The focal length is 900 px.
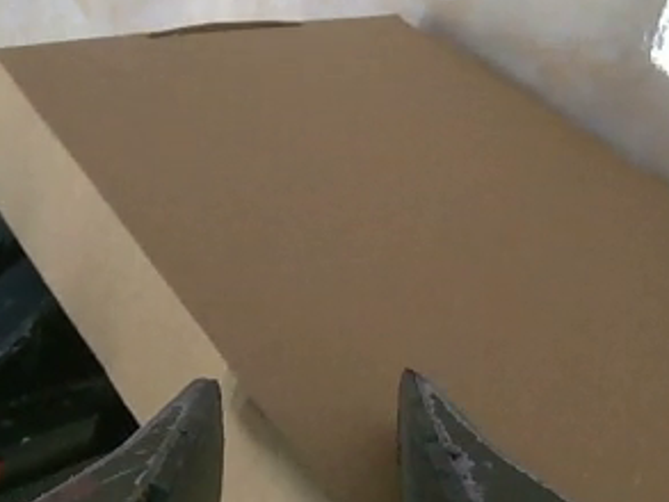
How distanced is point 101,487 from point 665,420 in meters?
0.099

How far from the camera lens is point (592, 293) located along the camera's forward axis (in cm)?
17.9

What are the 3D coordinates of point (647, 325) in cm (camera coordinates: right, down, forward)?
(6.1, 1.4, 17.3)

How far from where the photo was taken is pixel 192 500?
10.9 cm

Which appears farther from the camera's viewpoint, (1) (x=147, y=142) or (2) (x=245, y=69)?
(2) (x=245, y=69)

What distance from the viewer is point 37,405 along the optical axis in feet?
0.685

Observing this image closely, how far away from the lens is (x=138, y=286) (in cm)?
16.2

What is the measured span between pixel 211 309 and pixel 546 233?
8.0 cm

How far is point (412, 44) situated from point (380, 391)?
14.4 cm

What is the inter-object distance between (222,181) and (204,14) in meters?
0.216

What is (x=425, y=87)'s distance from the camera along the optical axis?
0.241 metres

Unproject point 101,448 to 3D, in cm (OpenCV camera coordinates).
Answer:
(-5.9, 5.0, 22.4)

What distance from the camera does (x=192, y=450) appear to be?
111mm

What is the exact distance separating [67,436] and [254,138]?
0.084 metres

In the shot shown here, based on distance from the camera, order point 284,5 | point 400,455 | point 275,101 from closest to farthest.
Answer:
point 400,455, point 275,101, point 284,5

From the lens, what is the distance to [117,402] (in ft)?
0.736

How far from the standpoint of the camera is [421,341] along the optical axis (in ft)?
0.518

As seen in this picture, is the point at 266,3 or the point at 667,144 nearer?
the point at 667,144

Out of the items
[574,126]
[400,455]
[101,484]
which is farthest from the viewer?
[574,126]

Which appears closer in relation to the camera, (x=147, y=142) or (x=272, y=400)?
(x=272, y=400)

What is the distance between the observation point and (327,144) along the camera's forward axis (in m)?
0.204

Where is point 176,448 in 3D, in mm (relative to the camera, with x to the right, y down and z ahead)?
(-19, 24, 107)

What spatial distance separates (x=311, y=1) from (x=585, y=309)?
0.628ft
